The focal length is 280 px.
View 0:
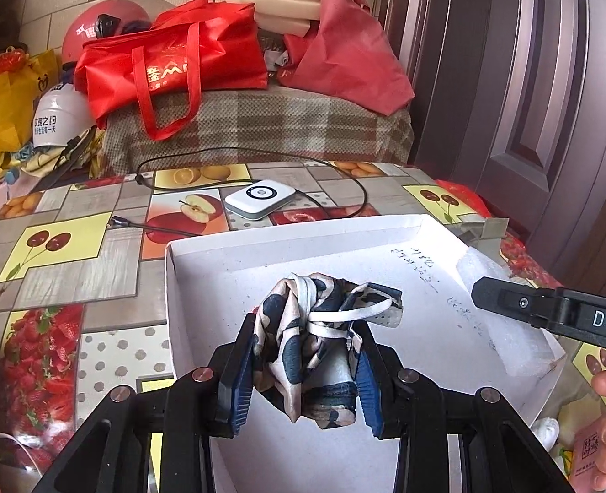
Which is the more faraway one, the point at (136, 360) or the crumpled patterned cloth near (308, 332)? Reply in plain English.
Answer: The point at (136, 360), I'd say.
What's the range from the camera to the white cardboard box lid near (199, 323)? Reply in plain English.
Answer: Depth: 7.9 inches.
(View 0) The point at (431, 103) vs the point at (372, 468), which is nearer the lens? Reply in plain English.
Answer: Going with the point at (372, 468).
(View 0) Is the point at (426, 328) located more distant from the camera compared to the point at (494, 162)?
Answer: nope
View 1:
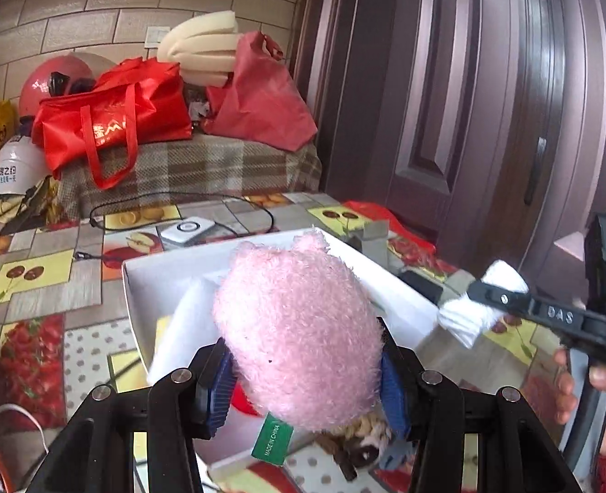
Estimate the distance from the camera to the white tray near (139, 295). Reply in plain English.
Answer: It's roughly 11.4 inches from the lens.
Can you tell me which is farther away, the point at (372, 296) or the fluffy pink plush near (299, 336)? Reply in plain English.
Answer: The point at (372, 296) sits farther back.
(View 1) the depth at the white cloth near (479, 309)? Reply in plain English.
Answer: Around 7.9 inches.
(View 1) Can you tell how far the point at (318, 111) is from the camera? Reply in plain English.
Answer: It's roughly 33.1 inches from the lens.
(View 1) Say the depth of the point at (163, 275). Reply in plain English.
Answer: The point at (163, 275) sits about 12.4 inches away.
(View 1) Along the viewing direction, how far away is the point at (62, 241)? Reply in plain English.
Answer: Close to 14.2 inches.
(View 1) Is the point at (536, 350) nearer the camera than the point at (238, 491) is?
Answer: nope
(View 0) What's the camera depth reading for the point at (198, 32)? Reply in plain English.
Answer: About 14.9 inches from the camera.
